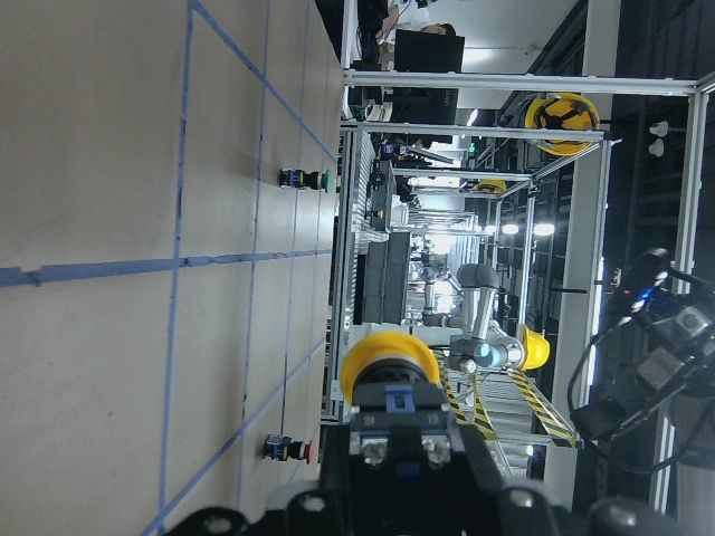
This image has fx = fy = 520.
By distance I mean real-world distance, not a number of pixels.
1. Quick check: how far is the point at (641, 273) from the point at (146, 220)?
42.7 centimeters.
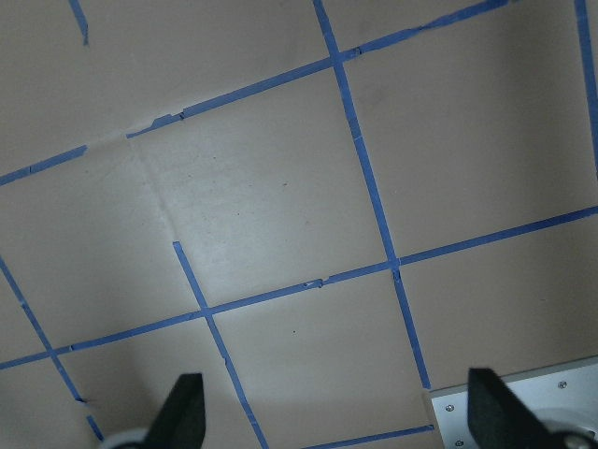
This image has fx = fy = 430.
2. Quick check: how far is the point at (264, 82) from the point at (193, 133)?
9.9 centimeters.
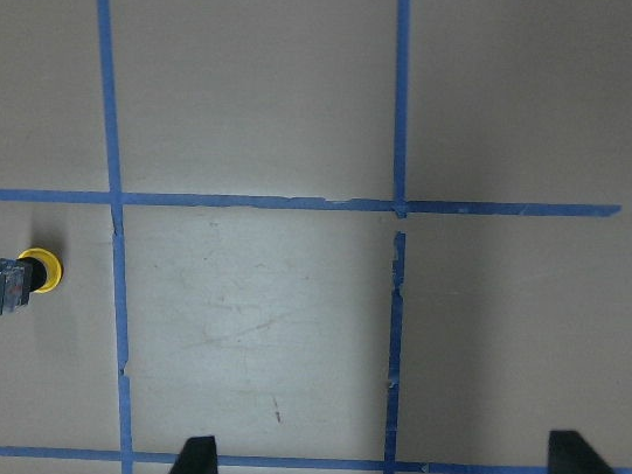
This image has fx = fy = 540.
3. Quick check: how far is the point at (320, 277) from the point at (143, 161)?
17.8 centimeters.
